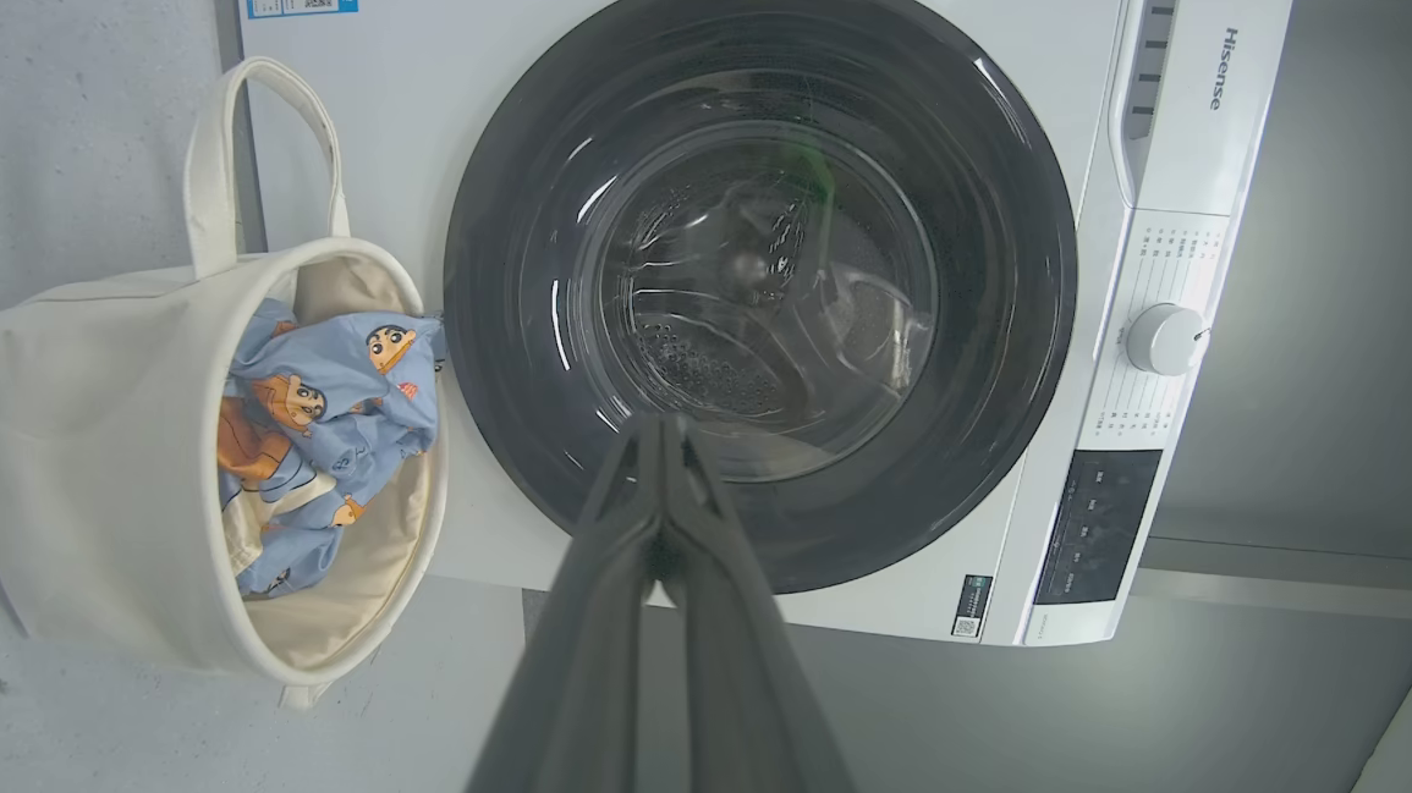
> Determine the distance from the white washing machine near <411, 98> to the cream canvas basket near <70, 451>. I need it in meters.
0.375 meters.
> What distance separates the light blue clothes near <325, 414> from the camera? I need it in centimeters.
42.4 centimeters.
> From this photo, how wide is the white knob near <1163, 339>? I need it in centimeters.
6.1 centimeters.
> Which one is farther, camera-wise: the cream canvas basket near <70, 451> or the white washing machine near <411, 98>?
The white washing machine.
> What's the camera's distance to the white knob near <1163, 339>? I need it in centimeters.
52.6 centimeters.
